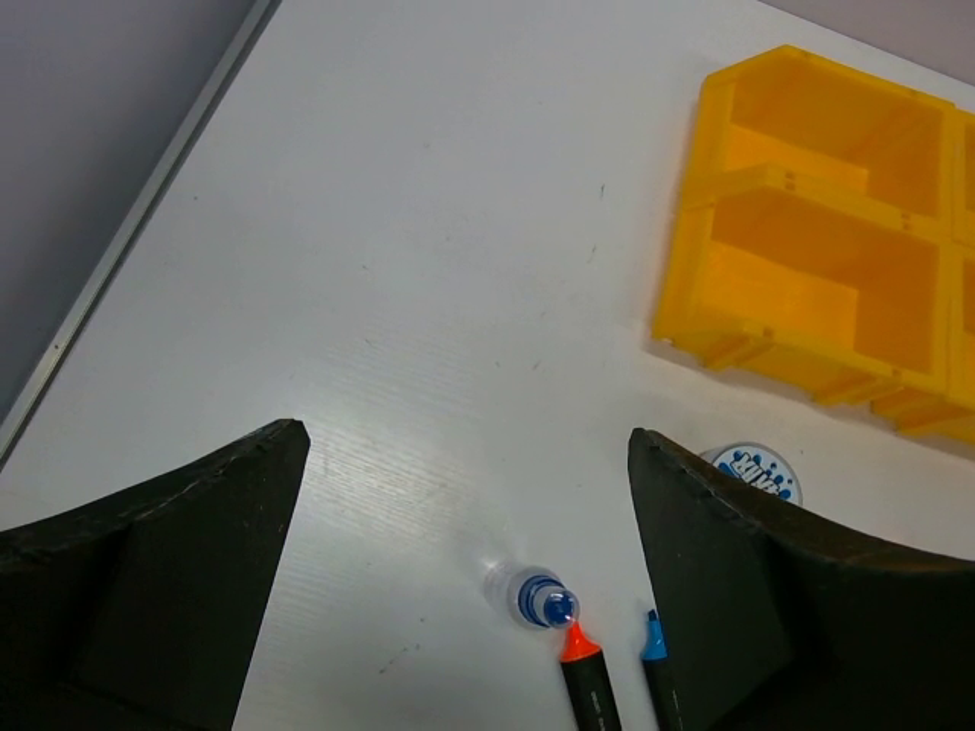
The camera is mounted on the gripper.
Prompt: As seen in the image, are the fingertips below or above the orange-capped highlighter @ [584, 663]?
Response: Above

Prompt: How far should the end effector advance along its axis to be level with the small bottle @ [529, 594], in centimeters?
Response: 1.5 centimeters

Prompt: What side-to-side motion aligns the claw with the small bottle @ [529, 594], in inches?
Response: Right 1.0 inches

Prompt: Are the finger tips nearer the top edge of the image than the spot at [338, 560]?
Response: Yes

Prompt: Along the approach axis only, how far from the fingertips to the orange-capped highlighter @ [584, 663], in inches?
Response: 0.4 inches

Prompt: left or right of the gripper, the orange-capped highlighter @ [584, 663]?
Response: Right

